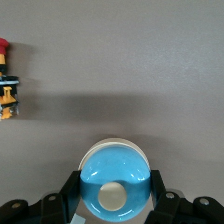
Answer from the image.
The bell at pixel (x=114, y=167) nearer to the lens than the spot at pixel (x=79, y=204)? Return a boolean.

true

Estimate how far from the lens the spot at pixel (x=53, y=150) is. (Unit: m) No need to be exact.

0.20 m

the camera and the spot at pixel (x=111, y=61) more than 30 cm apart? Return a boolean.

false

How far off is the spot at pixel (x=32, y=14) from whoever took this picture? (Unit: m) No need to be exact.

0.18 m

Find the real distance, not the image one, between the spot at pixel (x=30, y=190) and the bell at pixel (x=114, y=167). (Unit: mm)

135 mm

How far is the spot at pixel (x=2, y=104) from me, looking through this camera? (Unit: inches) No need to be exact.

7 in

